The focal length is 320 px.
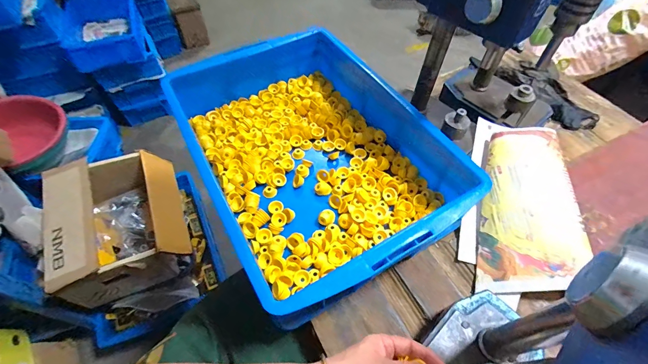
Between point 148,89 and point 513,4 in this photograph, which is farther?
point 148,89

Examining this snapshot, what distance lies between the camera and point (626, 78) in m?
1.31

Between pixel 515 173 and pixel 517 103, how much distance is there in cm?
18.4

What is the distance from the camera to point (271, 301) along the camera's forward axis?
0.35 meters

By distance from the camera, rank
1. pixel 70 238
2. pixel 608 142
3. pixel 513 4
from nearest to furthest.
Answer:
pixel 513 4 < pixel 608 142 < pixel 70 238

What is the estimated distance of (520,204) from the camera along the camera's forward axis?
504 mm

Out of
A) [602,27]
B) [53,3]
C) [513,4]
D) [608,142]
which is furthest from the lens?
[602,27]

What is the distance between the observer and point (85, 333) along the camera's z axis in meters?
0.86

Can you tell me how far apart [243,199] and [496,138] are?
0.45 metres

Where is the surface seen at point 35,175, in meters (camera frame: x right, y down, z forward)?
(-0.756, -0.018, 0.827)

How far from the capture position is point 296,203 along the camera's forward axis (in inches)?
21.56

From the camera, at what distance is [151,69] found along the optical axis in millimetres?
1216

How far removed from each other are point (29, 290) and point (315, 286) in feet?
2.30

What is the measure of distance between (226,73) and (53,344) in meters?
0.85

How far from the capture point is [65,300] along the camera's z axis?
724 mm

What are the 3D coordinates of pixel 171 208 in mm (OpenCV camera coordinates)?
(-410, 71, 852)

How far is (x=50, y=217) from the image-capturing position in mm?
729

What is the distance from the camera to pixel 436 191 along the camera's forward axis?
0.54m

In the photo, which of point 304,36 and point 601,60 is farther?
point 601,60

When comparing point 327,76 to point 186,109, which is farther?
point 327,76

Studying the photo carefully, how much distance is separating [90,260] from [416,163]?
0.71 m

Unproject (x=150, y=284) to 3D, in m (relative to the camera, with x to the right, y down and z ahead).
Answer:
(-0.464, 0.275, 0.844)

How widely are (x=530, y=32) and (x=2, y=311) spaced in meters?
1.10
